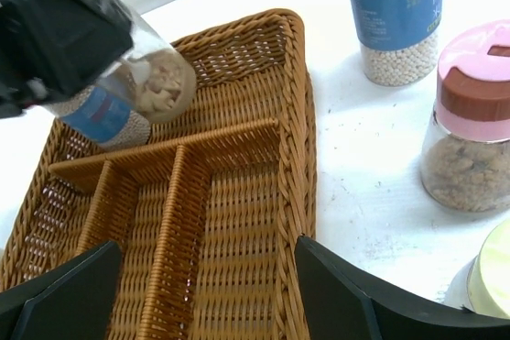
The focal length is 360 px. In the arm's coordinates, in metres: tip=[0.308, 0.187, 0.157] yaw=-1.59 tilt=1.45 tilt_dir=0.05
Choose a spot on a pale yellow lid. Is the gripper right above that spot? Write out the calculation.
Pale yellow lid: at (492, 270)
Where the gripper would land: (273, 295)
Error right in the picture: about 0.097 m
Error up in the picture: about -0.018 m (measured parallel to the ground, though from here the point appears above the landing spot)
Picture right, in the arm's axes = (cos(yaw), sin(yaw)) = (cos(-1.59), sin(-1.59)) = (-0.019, -1.000)
Picture up, in the arm's axes = (-sin(yaw), cos(yaw)) = (1.000, -0.019)
Move = error right * picture right + error up * picture up = 0.097 * (-0.019, -1.000) + (-0.018) * (1.000, -0.019) = (-0.020, -0.097) m
New position = tip + move = (0.308, 0.187) + (-0.020, -0.097) = (0.288, 0.090) m
Distance to move = sqrt((-0.020)^2 + (-0.097)^2) = 0.099 m
Lined up (within 0.02 m)? 0.099 >= 0.02, so no
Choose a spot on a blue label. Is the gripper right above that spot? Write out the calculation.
Blue label: at (99, 115)
Where the gripper would land: (273, 295)
Error right in the picture: about -0.151 m
Error up in the picture: about 0.193 m
Picture right, in the arm's axes = (cos(yaw), sin(yaw)) = (cos(-1.59), sin(-1.59)) = (-0.019, -1.000)
Picture up, in the arm's axes = (-sin(yaw), cos(yaw)) = (1.000, -0.019)
Move = error right * picture right + error up * picture up = -0.151 * (-0.019, -1.000) + 0.193 * (1.000, -0.019) = (0.196, 0.147) m
New position = tip + move = (0.308, 0.187) + (0.196, 0.147) = (0.504, 0.334) m
Distance to move = sqrt(0.196^2 + 0.147^2) = 0.245 m
Lined up (within 0.02 m)? 0.245 >= 0.02, so no
